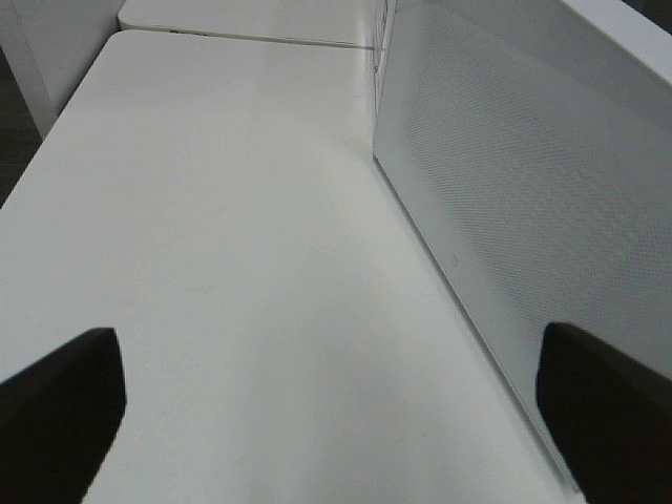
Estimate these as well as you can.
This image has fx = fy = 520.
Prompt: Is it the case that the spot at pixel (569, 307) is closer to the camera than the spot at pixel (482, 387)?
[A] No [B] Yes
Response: B

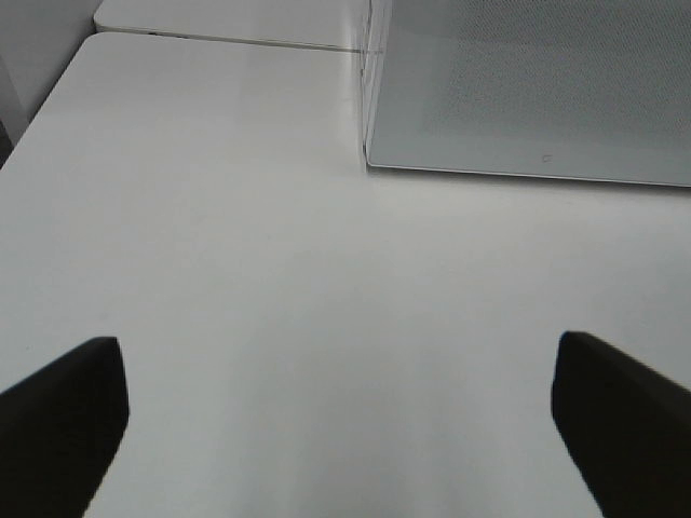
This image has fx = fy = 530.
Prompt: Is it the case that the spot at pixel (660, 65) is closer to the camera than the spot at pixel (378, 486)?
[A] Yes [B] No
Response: B

